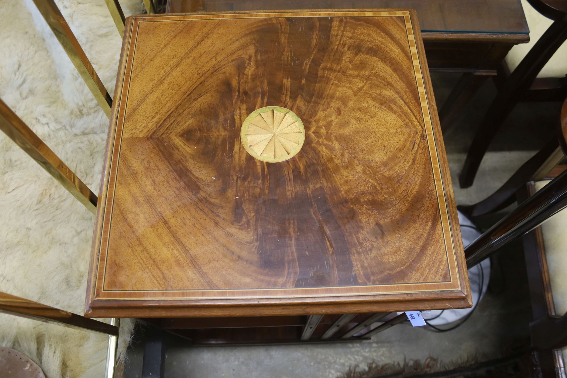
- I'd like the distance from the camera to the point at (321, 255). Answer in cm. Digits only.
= 71.7
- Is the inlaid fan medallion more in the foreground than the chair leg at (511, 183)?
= yes
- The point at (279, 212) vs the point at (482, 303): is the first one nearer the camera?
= yes
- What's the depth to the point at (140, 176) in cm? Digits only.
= 74.7
